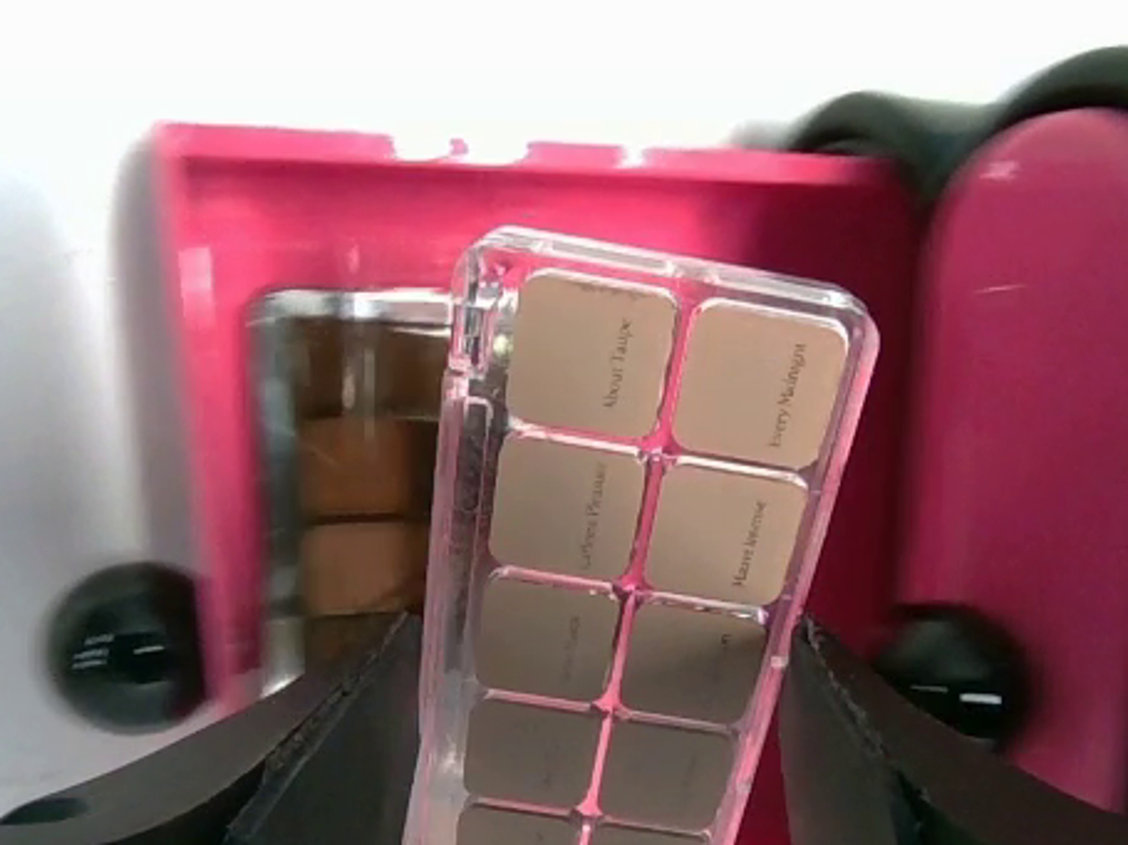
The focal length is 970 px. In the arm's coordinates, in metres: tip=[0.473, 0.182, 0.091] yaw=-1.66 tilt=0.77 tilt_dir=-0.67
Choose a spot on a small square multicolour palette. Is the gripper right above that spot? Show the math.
Small square multicolour palette: pixel (650, 410)
Where the gripper would land: (601, 638)
Offset right in the image ≈ -0.003 m
Offset up in the image ≈ 0.039 m
Image right, in the arm's axes = (cos(yaw), sin(yaw)) = (cos(-1.66), sin(-1.66)) = (-0.089, -0.996)
Image up, in the arm's axes = (-sin(yaw), cos(yaw)) = (0.996, -0.089)
Move = offset right × image right + offset up × image up = -0.003 × (-0.089, -0.996) + 0.039 × (0.996, -0.089) = (0.039, 0.000) m
Target = tip + move = (0.473, 0.182) + (0.039, 0.000) = (0.512, 0.182) m
Length of the move = √(0.039² + 0.000²) = 0.039 m
Lined up (within 0.02 m)? 0.039 ≥ 0.02, so no
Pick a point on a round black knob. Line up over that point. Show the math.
Round black knob: pixel (127, 638)
Where the gripper would land: (601, 638)
Offset right in the image ≈ -0.065 m
Offset up in the image ≈ -0.004 m
Image right, in the arm's axes = (cos(yaw), sin(yaw)) = (cos(-1.66), sin(-1.66)) = (-0.089, -0.996)
Image up, in the arm's axes = (-sin(yaw), cos(yaw)) = (0.996, -0.089)
Move = offset right × image right + offset up × image up = -0.065 × (-0.089, -0.996) + (-0.004) × (0.996, -0.089) = (0.002, 0.065) m
Target = tip + move = (0.473, 0.182) + (0.002, 0.065) = (0.475, 0.247) m
Length of the move = √(0.002² + 0.065²) = 0.065 m
Lined up already (within 0.02 m)? 0.065 ≥ 0.02, so no
